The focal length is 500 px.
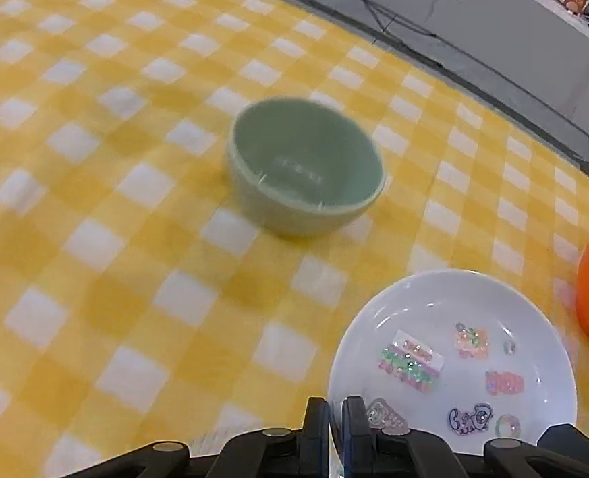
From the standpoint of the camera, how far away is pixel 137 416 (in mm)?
223

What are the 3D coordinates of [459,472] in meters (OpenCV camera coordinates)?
(0.028, 0.040, 0.077)

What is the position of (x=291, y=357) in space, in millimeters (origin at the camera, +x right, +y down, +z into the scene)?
(-2, 63, 265)

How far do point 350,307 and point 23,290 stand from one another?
0.188 m

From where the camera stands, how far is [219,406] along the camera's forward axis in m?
0.237

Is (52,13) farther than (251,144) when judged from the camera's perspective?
Yes

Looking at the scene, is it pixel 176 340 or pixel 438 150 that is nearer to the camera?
pixel 176 340

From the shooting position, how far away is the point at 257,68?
413mm

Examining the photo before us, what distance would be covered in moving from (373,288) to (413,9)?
1.417 meters

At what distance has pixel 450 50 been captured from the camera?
1.471 m

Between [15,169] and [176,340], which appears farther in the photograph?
[15,169]

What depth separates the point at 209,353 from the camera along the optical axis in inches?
9.99

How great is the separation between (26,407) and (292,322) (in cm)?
15.1

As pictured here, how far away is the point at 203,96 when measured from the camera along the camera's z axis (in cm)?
37.1

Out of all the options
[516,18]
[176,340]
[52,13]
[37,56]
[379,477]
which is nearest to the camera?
[379,477]

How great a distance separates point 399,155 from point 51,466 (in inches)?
13.03

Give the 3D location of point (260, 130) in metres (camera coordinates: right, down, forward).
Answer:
(-0.022, -0.068, 0.309)

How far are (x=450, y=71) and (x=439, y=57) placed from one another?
0.064m

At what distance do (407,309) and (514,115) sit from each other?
54.25 inches

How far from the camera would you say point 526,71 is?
4.716 ft

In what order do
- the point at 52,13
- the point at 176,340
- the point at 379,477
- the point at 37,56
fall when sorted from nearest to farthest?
the point at 379,477, the point at 176,340, the point at 37,56, the point at 52,13

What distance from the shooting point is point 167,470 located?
0.264 feet

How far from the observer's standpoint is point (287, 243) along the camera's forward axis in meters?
0.311
